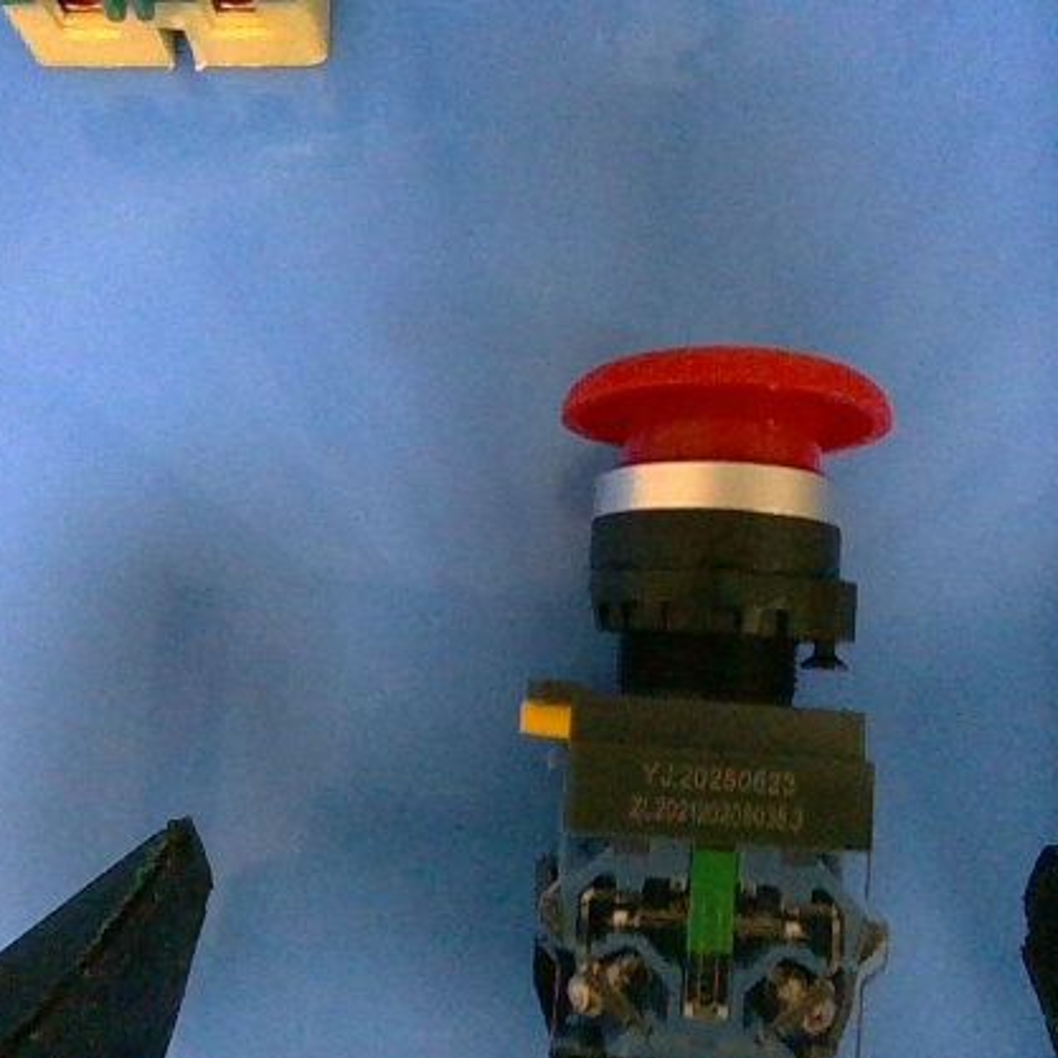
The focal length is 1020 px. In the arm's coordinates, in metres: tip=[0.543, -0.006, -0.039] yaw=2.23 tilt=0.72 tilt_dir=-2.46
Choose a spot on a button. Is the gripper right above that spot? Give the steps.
Button: pixel (714, 737)
Where the gripper would land: (597, 837)
Error right in the picture: about 0.012 m
Error up in the picture: about 0.010 m
Picture right, in the arm's axes = (cos(yaw), sin(yaw)) = (cos(2.23), sin(2.23)) = (-0.612, 0.790)
Picture up, in the arm's axes = (-sin(yaw), cos(yaw)) = (-0.790, -0.612)
Move = error right * picture right + error up * picture up = 0.012 * (-0.612, 0.790) + 0.010 * (-0.790, -0.612) = (-0.015, 0.003) m
New position = tip + move = (0.543, -0.006) + (-0.015, 0.003) = (0.528, -0.003) m
Distance to move = sqrt((-0.015)^2 + 0.003^2) = 0.015 m
Lined up (within 0.02 m)? 0.015 < 0.02, so yes
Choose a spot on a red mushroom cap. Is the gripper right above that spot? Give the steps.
Red mushroom cap: pixel (724, 404)
Where the gripper would land: (597, 837)
Error right in the picture: about 0.012 m
Error up in the picture: about 0.044 m
Picture right, in the arm's axes = (cos(yaw), sin(yaw)) = (cos(2.23), sin(2.23)) = (-0.612, 0.790)
Picture up, in the arm's axes = (-sin(yaw), cos(yaw)) = (-0.790, -0.612)
Move = error right * picture right + error up * picture up = 0.012 * (-0.612, 0.790) + 0.044 * (-0.790, -0.612) = (-0.042, -0.017) m
New position = tip + move = (0.543, -0.006) + (-0.042, -0.017) = (0.501, -0.023) m
Distance to move = sqrt((-0.042)^2 + (-0.017)^2) = 0.045 m
Lined up (within 0.02 m)? 0.045 >= 0.02, so no
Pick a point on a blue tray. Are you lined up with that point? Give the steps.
Blue tray: pixel (77, 508)
Where the gripper would land: (597, 837)
Error right in the picture: about -0.070 m
Error up in the picture: about 0.042 m
Picture right, in the arm's axes = (cos(yaw), sin(yaw)) = (cos(2.23), sin(2.23)) = (-0.612, 0.790)
Picture up, in the arm's axes = (-sin(yaw), cos(yaw)) = (-0.790, -0.612)
Move = error right * picture right + error up * picture up = -0.070 * (-0.612, 0.790) + 0.042 * (-0.790, -0.612) = (0.010, -0.081) m
New position = tip + move = (0.543, -0.006) + (0.010, -0.081) = (0.553, -0.087) m
Distance to move = sqrt(0.010^2 + (-0.081)^2) = 0.082 m
Lined up (within 0.02 m)? 0.082 >= 0.02, so no
